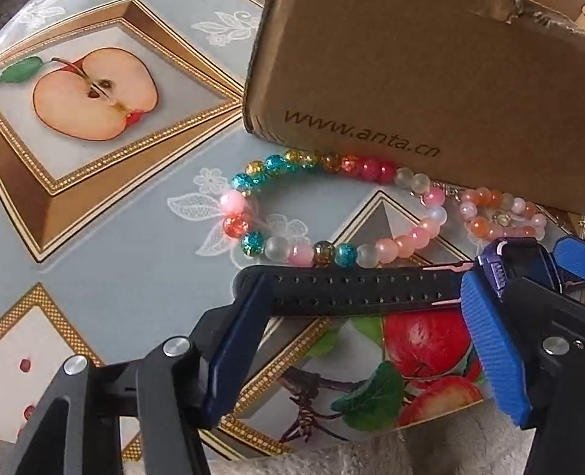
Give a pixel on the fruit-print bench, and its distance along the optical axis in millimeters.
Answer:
(66,186), 132 millimeters

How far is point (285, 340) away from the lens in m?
0.130

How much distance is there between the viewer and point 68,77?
6.09 inches

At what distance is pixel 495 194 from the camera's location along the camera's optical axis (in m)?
0.182

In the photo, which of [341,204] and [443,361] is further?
[341,204]

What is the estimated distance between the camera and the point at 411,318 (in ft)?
0.473

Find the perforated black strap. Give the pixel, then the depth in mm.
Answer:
[360,288], 139 mm

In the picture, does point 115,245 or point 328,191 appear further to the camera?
point 328,191

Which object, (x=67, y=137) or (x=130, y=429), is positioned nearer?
(x=130, y=429)

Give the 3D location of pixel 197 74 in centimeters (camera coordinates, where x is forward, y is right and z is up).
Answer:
(18.0, -5.5, 8.5)

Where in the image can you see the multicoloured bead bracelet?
(306, 210)

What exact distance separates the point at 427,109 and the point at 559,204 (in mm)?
133

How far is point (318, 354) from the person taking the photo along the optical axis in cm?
13.0

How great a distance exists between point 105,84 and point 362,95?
5.08 inches

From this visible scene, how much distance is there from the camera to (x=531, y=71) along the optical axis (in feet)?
0.363

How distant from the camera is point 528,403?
0.059m

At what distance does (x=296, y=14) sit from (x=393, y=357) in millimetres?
131

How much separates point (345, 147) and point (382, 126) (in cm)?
2.1

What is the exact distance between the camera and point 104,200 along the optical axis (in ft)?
0.445

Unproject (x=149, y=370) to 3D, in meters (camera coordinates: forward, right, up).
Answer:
(0.075, -0.033, -0.030)
